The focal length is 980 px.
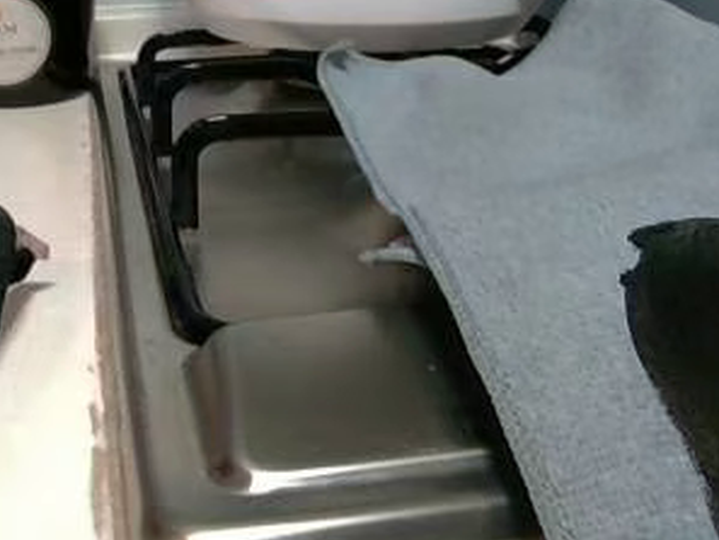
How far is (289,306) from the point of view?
254mm

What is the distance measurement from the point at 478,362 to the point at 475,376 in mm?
23

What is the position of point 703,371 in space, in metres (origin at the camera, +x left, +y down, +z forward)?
(-0.031, 0.009, 0.096)

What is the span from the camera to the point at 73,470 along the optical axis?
0.666ft

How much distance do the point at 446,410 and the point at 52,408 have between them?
0.092 m

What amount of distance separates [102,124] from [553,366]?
33.6cm

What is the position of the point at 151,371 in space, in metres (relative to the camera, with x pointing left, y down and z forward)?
(0.047, 0.023, 0.223)

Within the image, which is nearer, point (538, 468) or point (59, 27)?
point (538, 468)

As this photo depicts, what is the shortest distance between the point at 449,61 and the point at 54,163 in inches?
7.21

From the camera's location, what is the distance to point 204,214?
0.324m

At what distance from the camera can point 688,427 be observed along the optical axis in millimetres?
100

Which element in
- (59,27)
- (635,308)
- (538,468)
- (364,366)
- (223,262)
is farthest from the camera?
(59,27)

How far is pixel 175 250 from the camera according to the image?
28.7 cm

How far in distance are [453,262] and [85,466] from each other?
0.088 m

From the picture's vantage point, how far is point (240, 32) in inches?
17.00

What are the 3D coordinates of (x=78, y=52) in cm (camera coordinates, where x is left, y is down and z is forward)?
(15.5, -12.0, 51.8)

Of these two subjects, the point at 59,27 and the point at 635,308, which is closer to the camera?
the point at 635,308

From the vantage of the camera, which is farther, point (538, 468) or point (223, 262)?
point (223, 262)

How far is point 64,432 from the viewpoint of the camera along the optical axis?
0.216 meters

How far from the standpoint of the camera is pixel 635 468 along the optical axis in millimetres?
168

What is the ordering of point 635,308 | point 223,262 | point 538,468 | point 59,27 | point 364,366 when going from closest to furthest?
point 635,308 → point 538,468 → point 364,366 → point 223,262 → point 59,27

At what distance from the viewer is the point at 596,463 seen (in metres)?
0.169

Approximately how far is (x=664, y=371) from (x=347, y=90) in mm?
236
